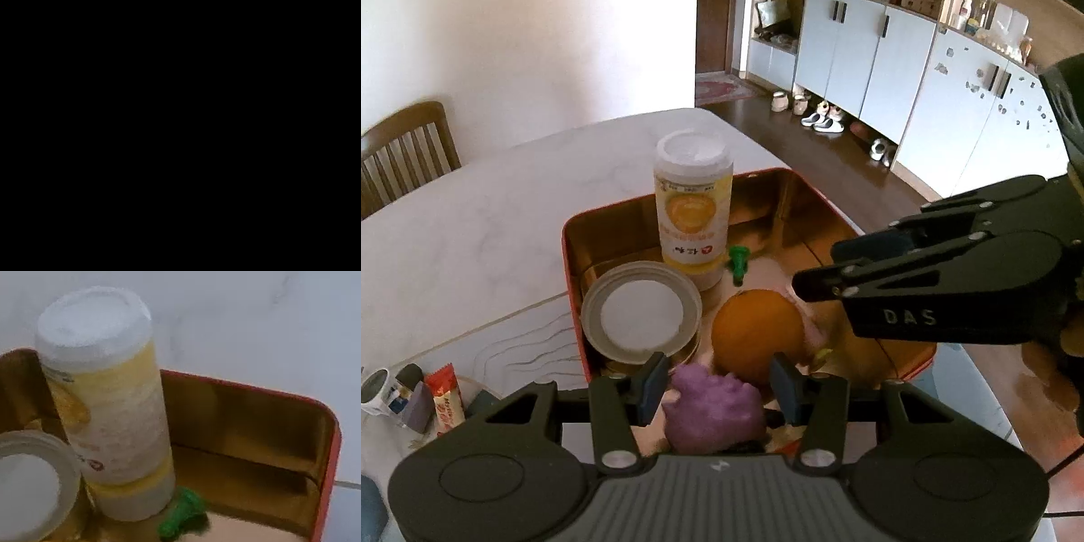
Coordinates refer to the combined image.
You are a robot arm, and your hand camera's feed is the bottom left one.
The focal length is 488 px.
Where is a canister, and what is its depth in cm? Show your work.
Location: (108, 404)
Opposite edges: (59, 413), (163, 396)
Apparent span = √((163 - 59)² + (413 - 396)²) = 105 px
Physical span ≈ 4.2 cm
Depth = focal length · physical span / apparent span = 488 · 4.2 / 105 = 19.5 cm
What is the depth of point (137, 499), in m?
0.227
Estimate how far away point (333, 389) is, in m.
0.310
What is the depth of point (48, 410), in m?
0.277
